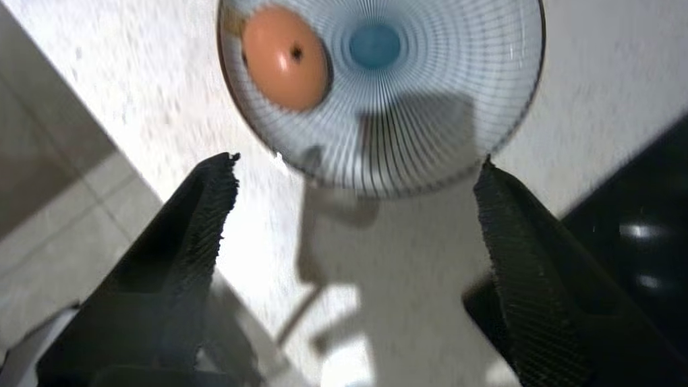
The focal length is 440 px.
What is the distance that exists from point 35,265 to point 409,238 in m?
1.103

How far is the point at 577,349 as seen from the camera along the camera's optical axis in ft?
0.235

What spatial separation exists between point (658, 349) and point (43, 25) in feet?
0.998

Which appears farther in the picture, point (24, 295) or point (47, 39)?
point (24, 295)

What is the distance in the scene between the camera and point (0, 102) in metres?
0.998

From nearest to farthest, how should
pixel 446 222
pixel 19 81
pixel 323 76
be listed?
pixel 323 76
pixel 446 222
pixel 19 81

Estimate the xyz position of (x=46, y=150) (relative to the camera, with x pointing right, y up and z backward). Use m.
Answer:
(-0.732, 0.107, -1.014)

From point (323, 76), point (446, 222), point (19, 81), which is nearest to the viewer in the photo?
point (323, 76)

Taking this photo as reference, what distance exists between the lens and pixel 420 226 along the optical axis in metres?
0.270

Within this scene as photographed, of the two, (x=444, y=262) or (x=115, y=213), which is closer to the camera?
(x=444, y=262)

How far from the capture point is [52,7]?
238 millimetres

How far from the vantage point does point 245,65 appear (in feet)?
0.741

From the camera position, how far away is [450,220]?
27.2 centimetres

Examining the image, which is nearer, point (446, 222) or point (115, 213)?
point (446, 222)

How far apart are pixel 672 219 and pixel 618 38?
117 millimetres

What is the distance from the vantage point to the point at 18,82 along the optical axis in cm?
100.3

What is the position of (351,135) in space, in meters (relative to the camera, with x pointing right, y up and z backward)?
(0.003, 0.033, -0.251)

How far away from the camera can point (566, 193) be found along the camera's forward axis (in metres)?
0.279

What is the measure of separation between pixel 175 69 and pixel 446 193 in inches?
7.01

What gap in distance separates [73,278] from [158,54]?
3.294 ft

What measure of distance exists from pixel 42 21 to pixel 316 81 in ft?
0.540

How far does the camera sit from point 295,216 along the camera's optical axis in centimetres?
26.0

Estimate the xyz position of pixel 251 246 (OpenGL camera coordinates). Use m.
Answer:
(-0.056, -0.031, -0.258)
